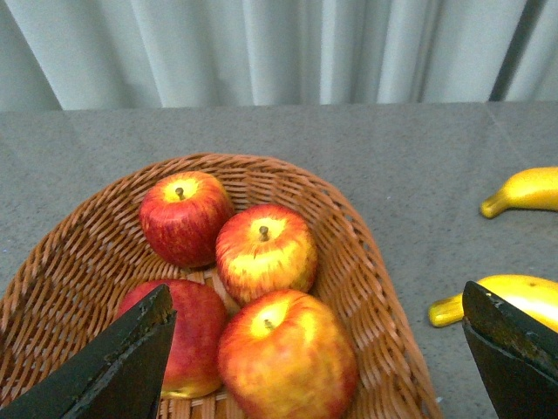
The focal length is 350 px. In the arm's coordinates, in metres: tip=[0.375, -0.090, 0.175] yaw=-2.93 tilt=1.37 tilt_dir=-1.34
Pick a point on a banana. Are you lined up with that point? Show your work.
Banana: at (532, 189)
Where the gripper would land, going straight down: (306, 395)
Gap right in the picture ≈ 0.221 m
Gap up in the picture ≈ 0.194 m
Picture right, in the arm's axes = (cos(yaw), sin(yaw)) = (cos(-2.93), sin(-2.93)) = (-0.978, -0.210)
Picture up, in the arm's axes = (-sin(yaw), cos(yaw)) = (0.210, -0.978)
Move = gap right * picture right + gap up * picture up = 0.221 * (-0.978, -0.210) + 0.194 * (0.210, -0.978) = (-0.175, -0.236) m
Target = tip + move = (0.375, -0.090) + (-0.175, -0.236) = (0.200, -0.326) m
Length of the move = sqrt((-0.175)^2 + (-0.236)^2) = 0.294 m
Lined up (within 0.02 m)? 0.294 >= 0.02, so no
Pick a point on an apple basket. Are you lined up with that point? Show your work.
Apple basket: at (64, 294)
Where the gripper would land, going straight down: (306, 395)
Gap right in the picture ≈ -0.165 m
Gap up in the picture ≈ 0.083 m
Picture right, in the arm's axes = (cos(yaw), sin(yaw)) = (cos(-2.93), sin(-2.93)) = (-0.978, -0.210)
Picture up, in the arm's axes = (-sin(yaw), cos(yaw)) = (0.210, -0.978)
Move = gap right * picture right + gap up * picture up = -0.165 * (-0.978, -0.210) + 0.083 * (0.210, -0.978) = (0.179, -0.047) m
Target = tip + move = (0.375, -0.090) + (0.179, -0.047) = (0.554, -0.137) m
Length of the move = sqrt(0.179^2 + (-0.047)^2) = 0.185 m
Lined up (within 0.02 m)? 0.185 >= 0.02, so no
